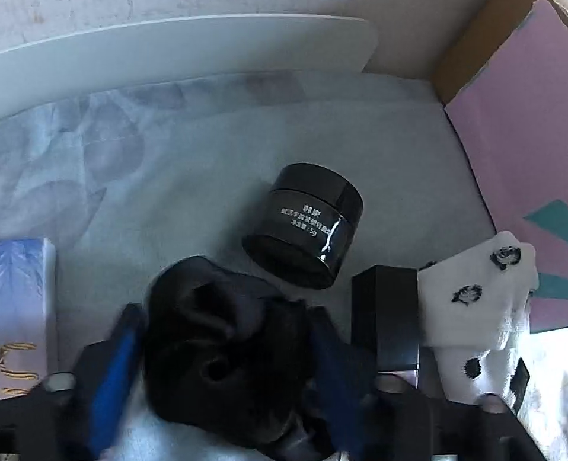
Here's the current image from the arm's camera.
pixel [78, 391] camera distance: 7 cm
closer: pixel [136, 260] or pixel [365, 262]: pixel [136, 260]
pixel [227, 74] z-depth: 17 cm
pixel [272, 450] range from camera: 10 cm
